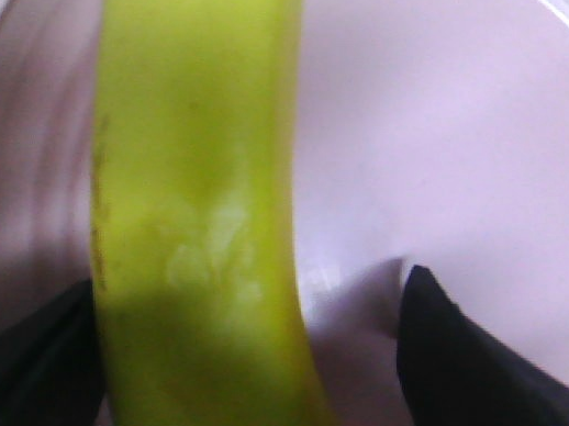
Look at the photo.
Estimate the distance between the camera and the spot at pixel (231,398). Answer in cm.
8.8 centimeters
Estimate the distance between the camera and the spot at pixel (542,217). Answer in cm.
14.8 centimeters
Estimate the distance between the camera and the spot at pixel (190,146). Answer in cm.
8.8 centimeters
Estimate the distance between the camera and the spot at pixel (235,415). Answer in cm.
8.8 centimeters
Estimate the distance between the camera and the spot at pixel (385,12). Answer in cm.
14.2 centimeters
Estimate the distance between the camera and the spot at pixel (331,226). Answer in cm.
13.8 centimeters
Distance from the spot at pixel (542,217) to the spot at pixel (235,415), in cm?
10.3 centimeters
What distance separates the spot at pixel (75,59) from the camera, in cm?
11.8 centimeters
